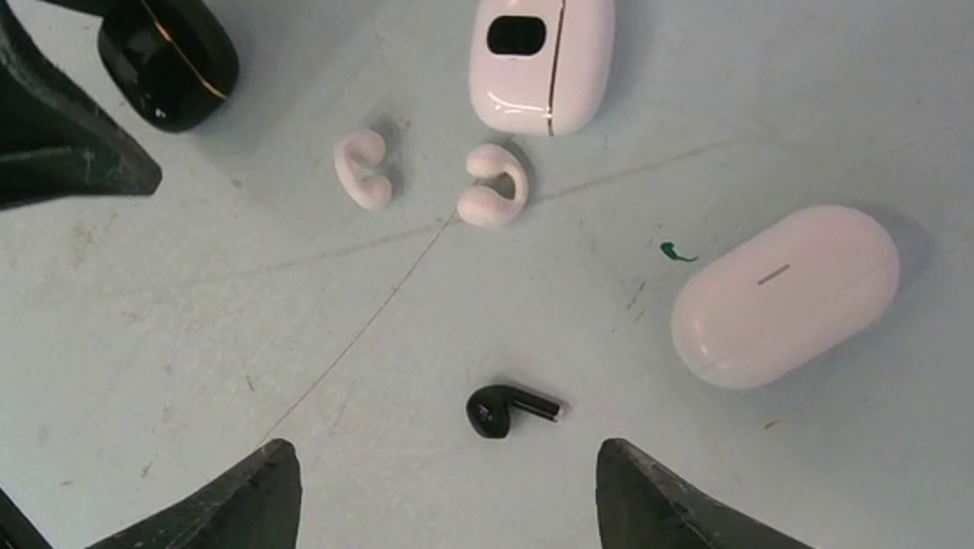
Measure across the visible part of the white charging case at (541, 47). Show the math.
Real size ~ 4.3 cm
Endpoints: (473, 42), (609, 53)
Size in pixels = sqrt((609 - 473)**2 + (53 - 42)**2) = 136 px
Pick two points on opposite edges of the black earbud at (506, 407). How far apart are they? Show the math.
Real size ~ 2.5 cm
Endpoints: (470, 419), (542, 397)
Size in pixels = sqrt((542 - 470)**2 + (419 - 397)**2) = 75 px
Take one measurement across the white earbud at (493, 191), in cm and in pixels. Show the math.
Real size ~ 2.7 cm
Endpoints: (487, 226), (502, 148)
Size in pixels = sqrt((502 - 487)**2 + (226 - 148)**2) = 79 px
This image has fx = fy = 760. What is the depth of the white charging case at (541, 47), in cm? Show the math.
Depth = focal length * real size / size in pixels = 760 * 4.3 / 136 = 24.0 cm
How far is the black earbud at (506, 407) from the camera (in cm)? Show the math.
Depth = focal length * real size / size in pixels = 760 * 2.5 / 75 = 25.3 cm
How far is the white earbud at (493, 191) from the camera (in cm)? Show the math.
Depth = focal length * real size / size in pixels = 760 * 2.7 / 79 = 26.0 cm
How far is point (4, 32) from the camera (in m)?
0.18
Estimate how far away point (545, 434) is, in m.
0.26
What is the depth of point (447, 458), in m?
0.27
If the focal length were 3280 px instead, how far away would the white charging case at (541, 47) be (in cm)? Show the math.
Depth = focal length * real size / size in pixels = 3280 * 4.3 / 136 = 103.7 cm
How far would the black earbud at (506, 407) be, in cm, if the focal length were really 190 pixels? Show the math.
Depth = focal length * real size / size in pixels = 190 * 2.5 / 75 = 6.3 cm
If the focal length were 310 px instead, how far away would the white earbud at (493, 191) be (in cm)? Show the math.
Depth = focal length * real size / size in pixels = 310 * 2.7 / 79 = 10.6 cm
